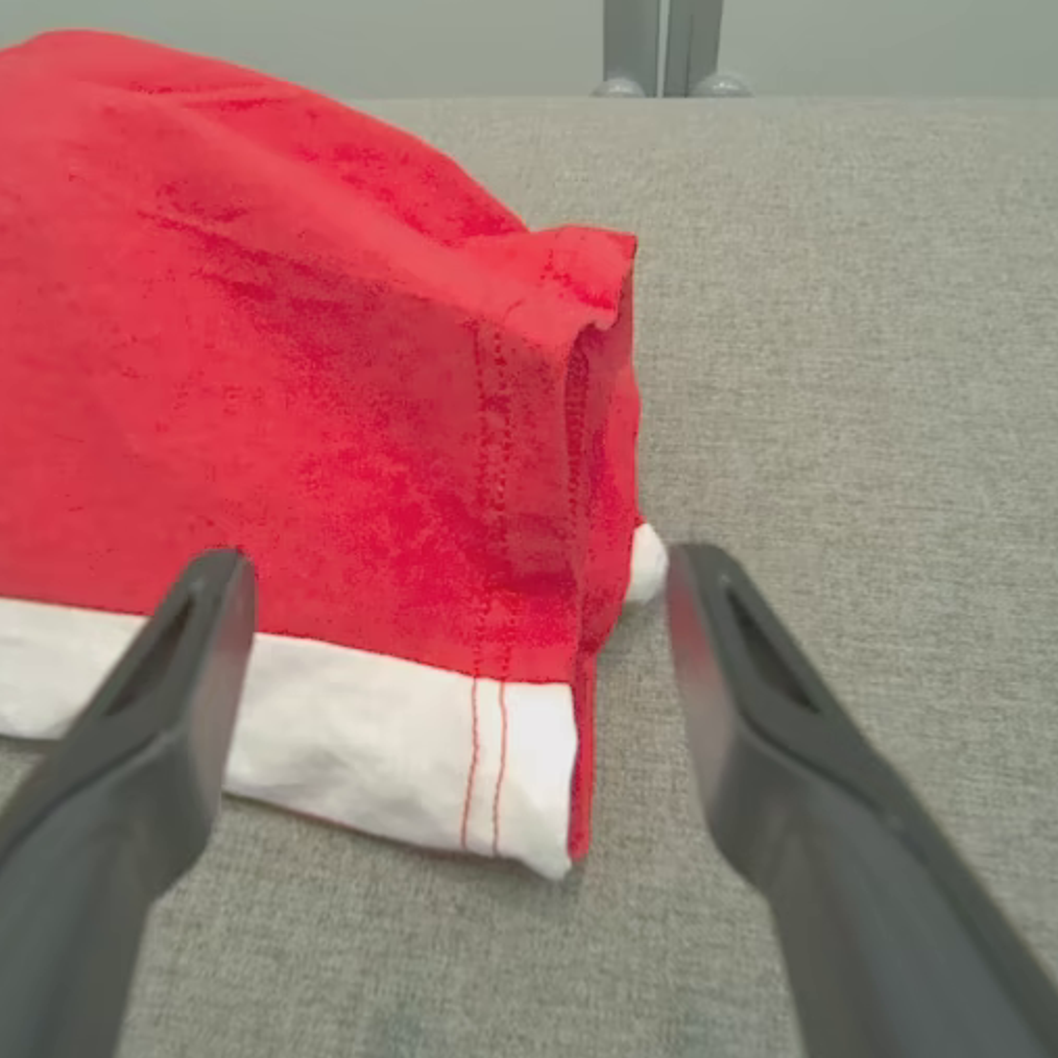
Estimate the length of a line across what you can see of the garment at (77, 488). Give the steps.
True size: about 16.2 cm
Endpoints: (13, 733), (191, 57)
Size in the image = sqrt((191 - 13)^2 + (733 - 57)^2) = 699 px
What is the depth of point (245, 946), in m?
0.184
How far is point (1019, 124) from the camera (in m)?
0.361
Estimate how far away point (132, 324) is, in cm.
21.2
